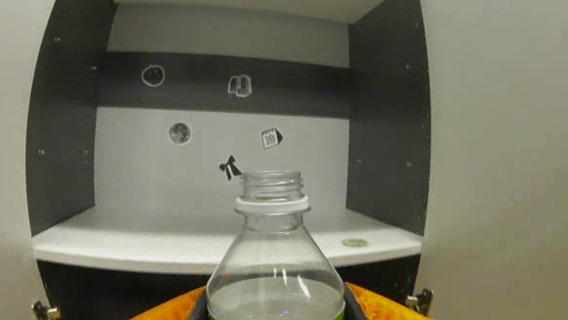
(1) What depth would a depth sensor at the camera report for the point at x=79, y=71 in mm? No need to be exact.
Solution: 369
(2) Which is closer to the camera if you compare the point at x=320, y=115 and the cabinet near x=221, y=239?
Solution: cabinet near x=221, y=239
(3) Based on this photo, what's the distance between the cabinet near x=221, y=239 and the point at x=393, y=143 in mm? No need to be exact.
Solution: 296
(4) Give me the range from the camera to the point at x=90, y=306. [mm] No need to be exact.
Solution: 358
